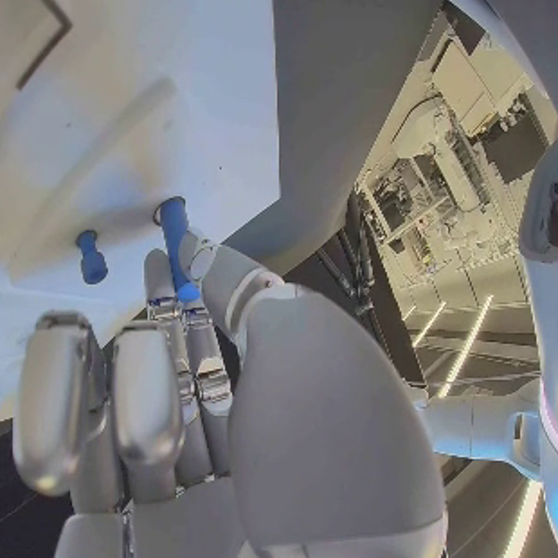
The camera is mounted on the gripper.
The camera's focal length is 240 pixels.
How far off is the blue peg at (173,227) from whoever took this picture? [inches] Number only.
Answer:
4.9
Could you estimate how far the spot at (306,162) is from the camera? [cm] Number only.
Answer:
22.0
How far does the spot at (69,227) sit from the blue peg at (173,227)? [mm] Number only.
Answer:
54
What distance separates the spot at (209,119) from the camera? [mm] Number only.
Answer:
110
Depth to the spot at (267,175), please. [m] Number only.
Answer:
0.194
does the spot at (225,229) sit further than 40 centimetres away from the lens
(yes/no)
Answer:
No.
